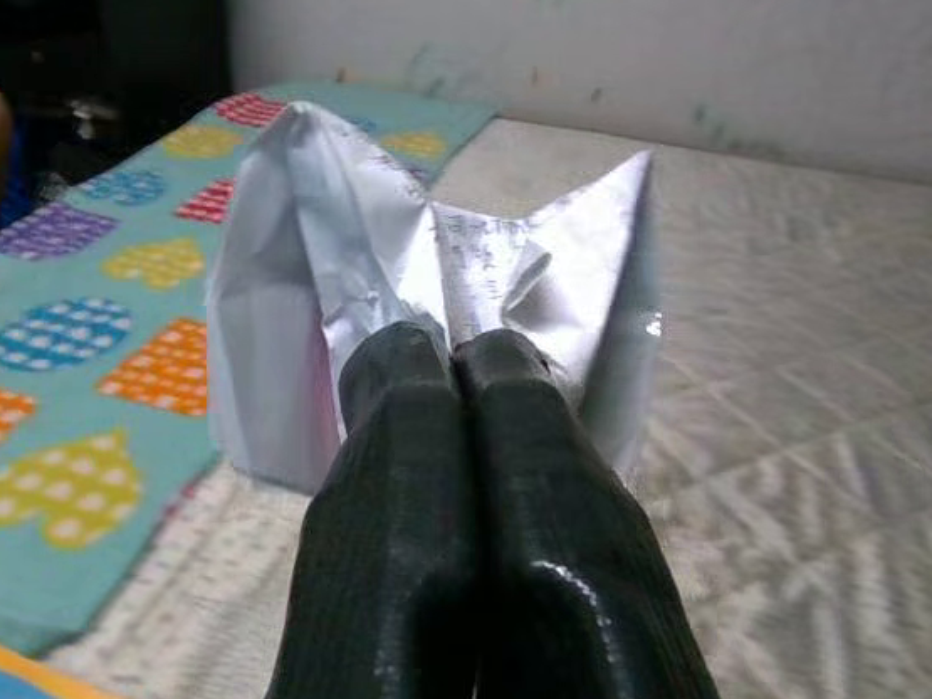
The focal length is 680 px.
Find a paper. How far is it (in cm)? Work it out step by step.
Pixel: (340, 249)
Edges: (209, 283), (599, 340)
Span in the image = √((599 − 209)² + (340 − 283)²) = 394 px
Real span ≈ 7.5 cm
Distance = focal length × real span ÷ span in the image = 680 × 7.5 ÷ 394 = 12.9 cm
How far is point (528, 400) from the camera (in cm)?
7.6
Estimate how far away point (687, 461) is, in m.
0.606
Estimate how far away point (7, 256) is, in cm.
84.0
